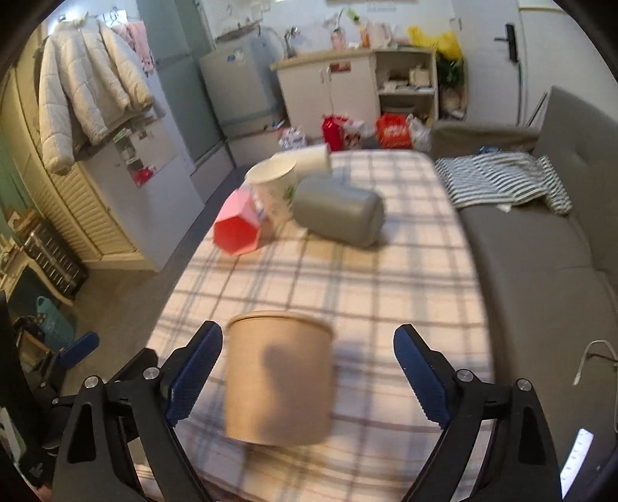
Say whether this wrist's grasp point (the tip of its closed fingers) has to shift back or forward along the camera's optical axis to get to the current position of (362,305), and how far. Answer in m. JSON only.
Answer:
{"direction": "forward", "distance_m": 0.109}

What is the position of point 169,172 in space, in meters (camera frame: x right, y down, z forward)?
(-0.861, -0.536, 1.213)

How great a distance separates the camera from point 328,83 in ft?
4.619

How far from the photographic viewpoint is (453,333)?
192 millimetres

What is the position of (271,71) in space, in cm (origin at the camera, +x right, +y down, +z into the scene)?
(-30.8, -153.6, 148.4)

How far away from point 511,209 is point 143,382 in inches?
34.33

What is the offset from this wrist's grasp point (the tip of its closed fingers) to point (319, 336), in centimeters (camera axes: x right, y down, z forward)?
(0.6, 1.6, 2.9)

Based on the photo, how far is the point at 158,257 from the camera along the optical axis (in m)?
1.167

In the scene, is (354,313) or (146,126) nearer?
(354,313)

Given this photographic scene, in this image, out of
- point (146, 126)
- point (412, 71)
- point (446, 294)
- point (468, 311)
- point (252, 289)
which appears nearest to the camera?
point (468, 311)

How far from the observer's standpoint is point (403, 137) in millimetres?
1460

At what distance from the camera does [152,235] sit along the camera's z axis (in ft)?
3.689

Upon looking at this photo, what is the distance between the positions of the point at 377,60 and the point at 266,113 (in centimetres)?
101.5

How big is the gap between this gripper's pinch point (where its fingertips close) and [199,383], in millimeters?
68

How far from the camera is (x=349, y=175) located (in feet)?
1.379

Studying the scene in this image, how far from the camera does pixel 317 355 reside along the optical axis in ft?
0.494

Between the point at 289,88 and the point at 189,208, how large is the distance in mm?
1168

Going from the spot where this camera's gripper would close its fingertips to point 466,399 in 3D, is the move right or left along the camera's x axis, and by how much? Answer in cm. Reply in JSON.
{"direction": "right", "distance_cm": 5.1}

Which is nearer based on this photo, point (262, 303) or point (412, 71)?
point (262, 303)

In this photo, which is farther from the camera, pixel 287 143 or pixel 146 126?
pixel 287 143

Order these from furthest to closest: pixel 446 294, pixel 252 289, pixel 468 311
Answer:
pixel 252 289, pixel 446 294, pixel 468 311

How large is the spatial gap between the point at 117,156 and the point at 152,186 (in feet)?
0.988

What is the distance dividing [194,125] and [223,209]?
1648 mm

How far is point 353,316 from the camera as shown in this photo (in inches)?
9.16

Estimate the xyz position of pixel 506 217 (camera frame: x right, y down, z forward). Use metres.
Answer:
(0.592, -0.124, 0.524)

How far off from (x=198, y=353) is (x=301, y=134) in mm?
1869

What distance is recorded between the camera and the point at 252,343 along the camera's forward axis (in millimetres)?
146
